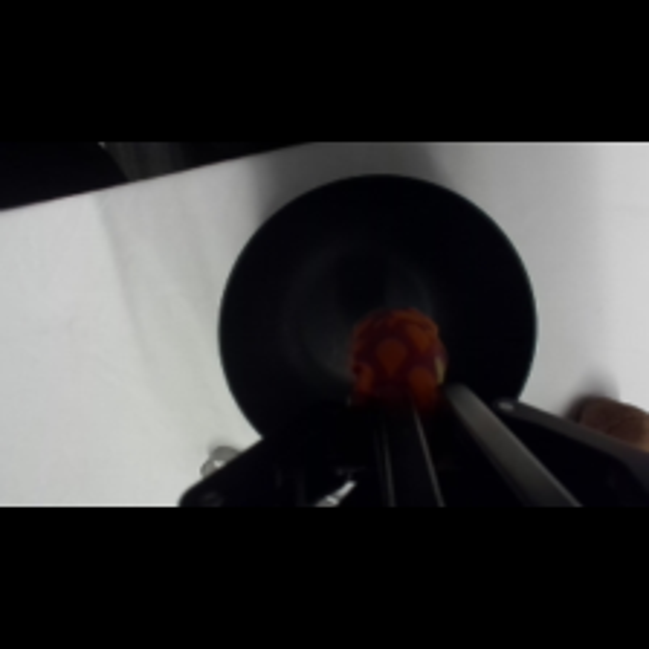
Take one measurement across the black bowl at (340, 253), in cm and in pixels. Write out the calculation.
Physical size ≈ 16.8 cm
Opposite edges: (222, 320), (526, 274)
Size in the image = √((526 − 222)² + (320 − 274)²) = 307 px
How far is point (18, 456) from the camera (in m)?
0.274
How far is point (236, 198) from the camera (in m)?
0.242
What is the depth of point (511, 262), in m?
0.190
